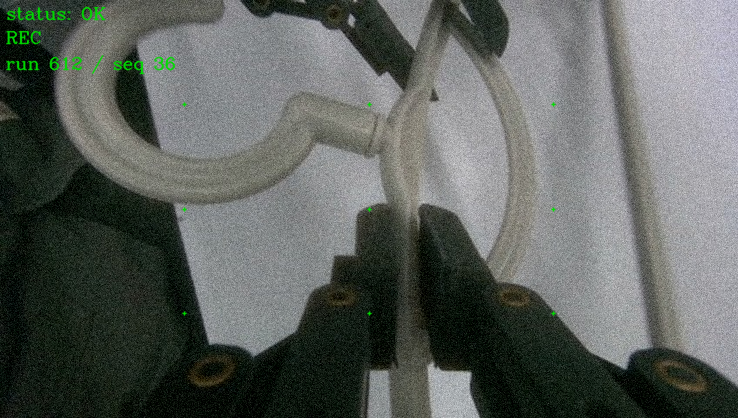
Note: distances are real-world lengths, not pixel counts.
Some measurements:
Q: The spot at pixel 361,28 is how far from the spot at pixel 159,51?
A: 170 millimeters.
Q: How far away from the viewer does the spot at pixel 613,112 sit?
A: 187 millimeters.
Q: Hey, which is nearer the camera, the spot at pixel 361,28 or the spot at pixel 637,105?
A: The spot at pixel 361,28.
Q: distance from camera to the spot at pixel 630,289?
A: 174 millimeters.
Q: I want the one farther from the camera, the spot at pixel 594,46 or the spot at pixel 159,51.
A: The spot at pixel 159,51.
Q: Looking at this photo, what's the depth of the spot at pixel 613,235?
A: 178 millimeters.
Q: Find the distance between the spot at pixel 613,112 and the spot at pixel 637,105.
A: 12 millimeters.
